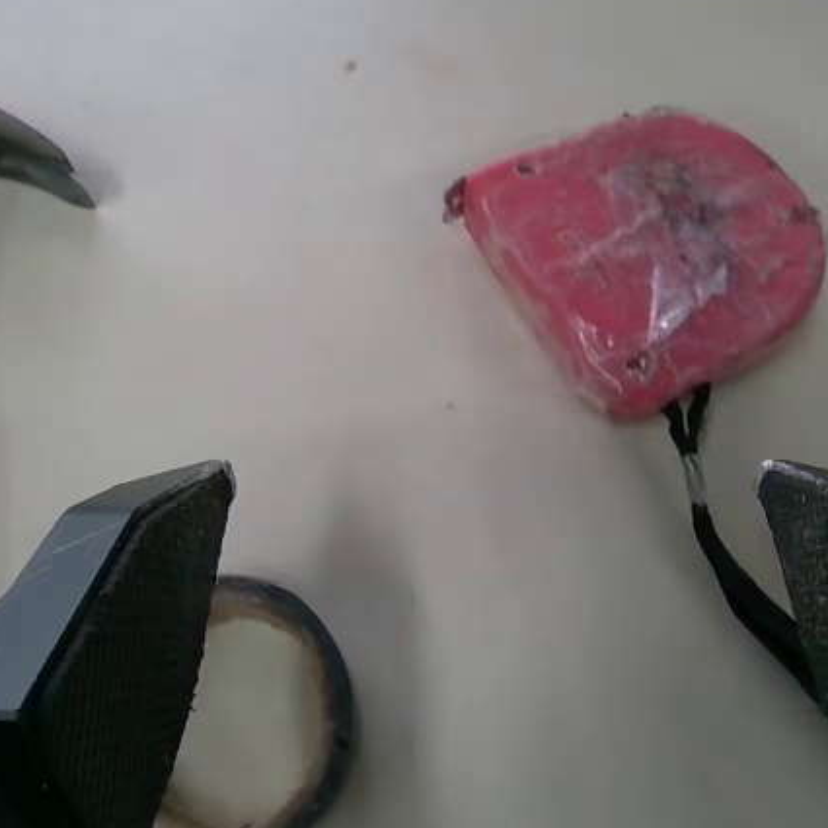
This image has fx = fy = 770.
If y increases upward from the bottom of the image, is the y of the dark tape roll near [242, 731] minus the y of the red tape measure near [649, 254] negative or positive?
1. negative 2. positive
1
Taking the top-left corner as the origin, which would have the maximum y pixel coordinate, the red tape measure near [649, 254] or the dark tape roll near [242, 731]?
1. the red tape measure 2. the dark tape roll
2
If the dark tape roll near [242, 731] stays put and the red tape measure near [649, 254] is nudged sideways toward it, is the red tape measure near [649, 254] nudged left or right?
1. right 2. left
2
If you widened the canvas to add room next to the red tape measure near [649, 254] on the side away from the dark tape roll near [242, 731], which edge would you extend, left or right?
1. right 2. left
1
